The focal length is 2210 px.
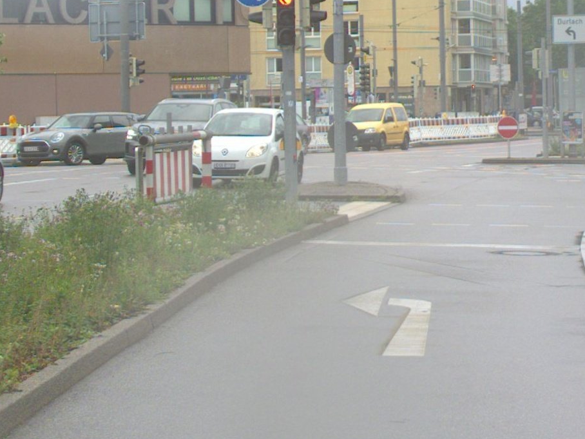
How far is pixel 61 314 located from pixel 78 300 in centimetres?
110

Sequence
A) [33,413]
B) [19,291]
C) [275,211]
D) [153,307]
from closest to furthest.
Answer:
[33,413]
[19,291]
[153,307]
[275,211]

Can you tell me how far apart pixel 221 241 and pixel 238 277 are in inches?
58.8

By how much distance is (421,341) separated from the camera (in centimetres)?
1420

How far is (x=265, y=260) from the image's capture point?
794 inches

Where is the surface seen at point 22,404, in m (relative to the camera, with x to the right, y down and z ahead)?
(-1.28, 0.87, 10.53)

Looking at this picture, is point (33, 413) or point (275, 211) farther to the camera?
point (275, 211)

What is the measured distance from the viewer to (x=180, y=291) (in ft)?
52.5

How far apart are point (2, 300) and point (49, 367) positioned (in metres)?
1.17

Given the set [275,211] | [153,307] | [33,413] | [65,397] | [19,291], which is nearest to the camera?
[33,413]

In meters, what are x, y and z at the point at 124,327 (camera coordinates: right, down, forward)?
(-1.04, 0.67, 13.73)

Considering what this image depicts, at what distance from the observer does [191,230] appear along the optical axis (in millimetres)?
19668

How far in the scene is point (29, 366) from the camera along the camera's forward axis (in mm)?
11113

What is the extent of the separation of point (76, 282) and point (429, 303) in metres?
3.57

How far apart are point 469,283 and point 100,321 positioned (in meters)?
5.40

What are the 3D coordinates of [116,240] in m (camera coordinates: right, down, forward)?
(-1.29, 0.16, 16.22)

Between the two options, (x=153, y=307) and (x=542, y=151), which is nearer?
(x=153, y=307)

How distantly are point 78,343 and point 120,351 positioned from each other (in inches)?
10.1

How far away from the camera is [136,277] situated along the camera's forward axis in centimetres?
1649

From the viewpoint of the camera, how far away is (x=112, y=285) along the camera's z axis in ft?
50.2

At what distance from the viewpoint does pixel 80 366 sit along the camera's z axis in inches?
469

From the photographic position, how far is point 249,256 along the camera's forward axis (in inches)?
778
